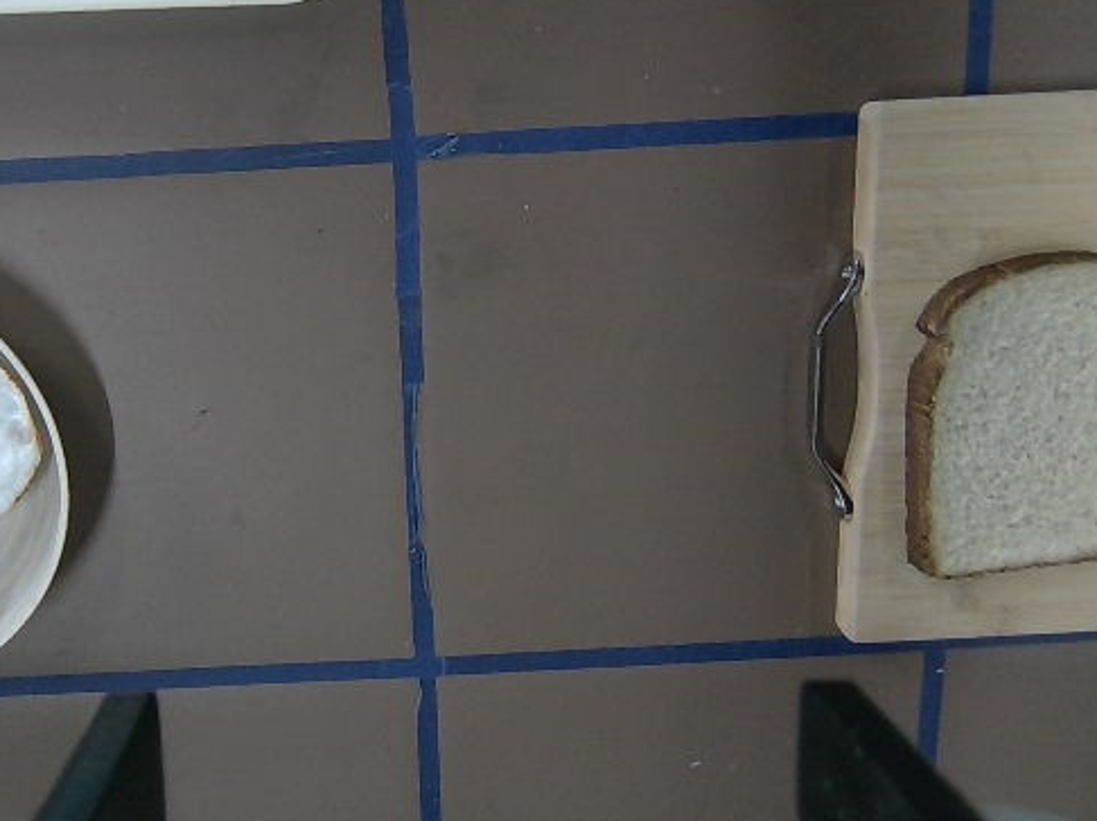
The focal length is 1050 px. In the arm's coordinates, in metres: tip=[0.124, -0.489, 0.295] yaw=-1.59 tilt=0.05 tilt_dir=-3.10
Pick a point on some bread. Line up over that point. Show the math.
Bread: pixel (1010, 382)
Where the gripper would land: (422, 356)
Offset right in the image ≈ 0.243 m
Offset up in the image ≈ -0.012 m
Image right, in the arm's axes = (cos(yaw), sin(yaw)) = (cos(-1.59), sin(-1.59)) = (-0.019, -1.000)
Image up, in the arm's axes = (-sin(yaw), cos(yaw)) = (1.000, -0.019)
Move = offset right × image right + offset up × image up = 0.243 × (-0.019, -1.000) + (-0.012) × (1.000, -0.019) = (-0.017, -0.243) m
Target = tip + move = (0.124, -0.489) + (-0.017, -0.243) = (0.107, -0.732) m
Distance to move = √((-0.017)² + (-0.243)²) = 0.244 m
Lined up already (within 0.02 m)? 0.244 ≥ 0.02, so no
